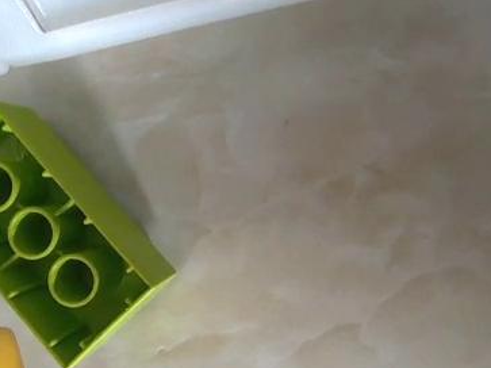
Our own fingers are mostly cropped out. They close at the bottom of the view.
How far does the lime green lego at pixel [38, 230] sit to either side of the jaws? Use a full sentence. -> The arm's lateral step to align the jaws with the lime green lego at pixel [38, 230] is 0.065 m left.
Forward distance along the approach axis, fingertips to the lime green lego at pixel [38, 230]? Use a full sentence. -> The fingertips would draw level with the lime green lego at pixel [38, 230] after a forward move of 0.051 m.
